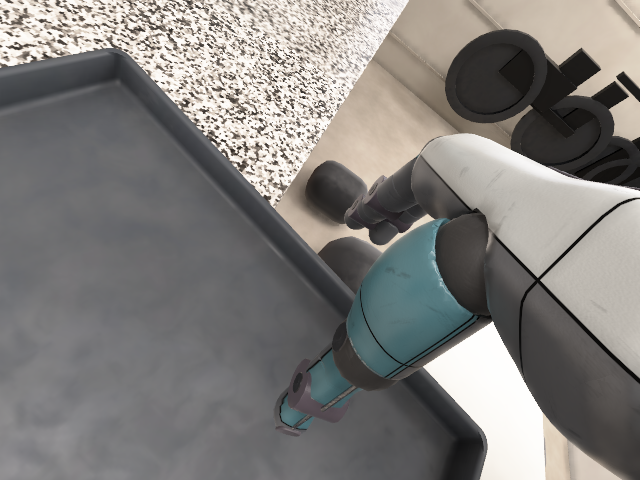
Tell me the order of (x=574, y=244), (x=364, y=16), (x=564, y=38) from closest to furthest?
(x=574, y=244)
(x=364, y=16)
(x=564, y=38)

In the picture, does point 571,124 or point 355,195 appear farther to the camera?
point 571,124

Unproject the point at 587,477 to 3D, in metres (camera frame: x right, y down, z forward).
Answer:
(1.332, 1.183, 1.626)

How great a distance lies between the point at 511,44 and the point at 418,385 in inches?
84.77

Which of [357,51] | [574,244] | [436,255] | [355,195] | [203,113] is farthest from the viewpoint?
[355,195]

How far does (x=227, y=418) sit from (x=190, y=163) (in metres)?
0.248

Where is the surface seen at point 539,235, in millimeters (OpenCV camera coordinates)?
(50, -1, 74)

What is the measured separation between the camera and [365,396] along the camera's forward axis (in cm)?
32.6

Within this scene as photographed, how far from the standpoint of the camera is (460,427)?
33.8 centimetres

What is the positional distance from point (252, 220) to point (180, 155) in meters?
0.102

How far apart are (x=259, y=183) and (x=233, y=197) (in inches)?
2.26

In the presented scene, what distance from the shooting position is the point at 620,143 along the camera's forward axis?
2.092m

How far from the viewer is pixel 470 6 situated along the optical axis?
2.072m

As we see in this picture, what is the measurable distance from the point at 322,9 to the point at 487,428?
2.460ft

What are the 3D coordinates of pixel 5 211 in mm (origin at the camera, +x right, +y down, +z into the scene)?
(-244, -22, 254)

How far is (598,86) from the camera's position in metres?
2.140

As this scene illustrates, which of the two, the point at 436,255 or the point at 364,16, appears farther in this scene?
the point at 364,16

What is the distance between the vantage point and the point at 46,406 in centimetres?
21.8

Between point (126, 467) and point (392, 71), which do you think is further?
point (392, 71)

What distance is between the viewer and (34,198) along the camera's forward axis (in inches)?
10.48

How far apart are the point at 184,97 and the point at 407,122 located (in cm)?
223.8

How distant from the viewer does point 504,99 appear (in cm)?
203.0

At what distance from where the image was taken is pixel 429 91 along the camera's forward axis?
2.539 meters
